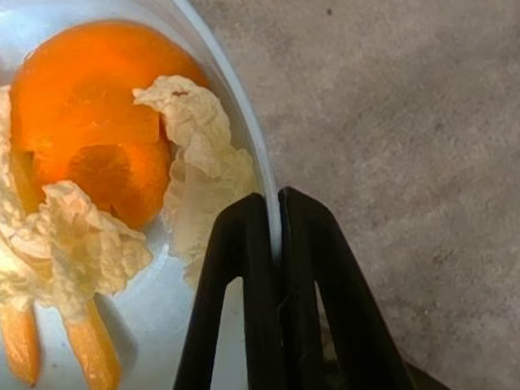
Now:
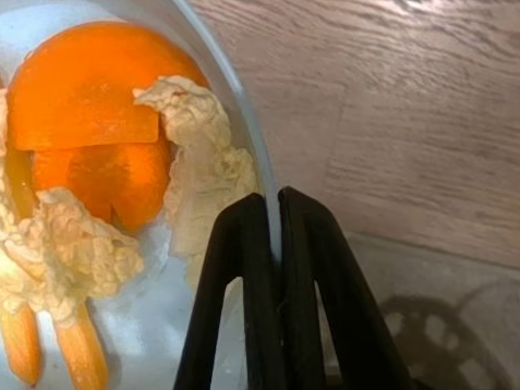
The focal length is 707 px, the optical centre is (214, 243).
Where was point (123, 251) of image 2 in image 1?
moved
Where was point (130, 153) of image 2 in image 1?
moved
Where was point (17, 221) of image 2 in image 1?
moved
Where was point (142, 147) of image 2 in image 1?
moved
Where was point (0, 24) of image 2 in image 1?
moved
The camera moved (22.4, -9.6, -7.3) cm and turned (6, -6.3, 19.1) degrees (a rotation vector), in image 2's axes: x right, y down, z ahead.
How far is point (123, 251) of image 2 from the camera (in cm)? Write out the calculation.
Same point in image 1: it moved, so can't triangulate
Depth ≈ 15.3 cm
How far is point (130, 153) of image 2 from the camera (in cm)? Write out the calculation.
Same point in image 1: it moved, so can't triangulate
Depth ≈ 14.6 cm
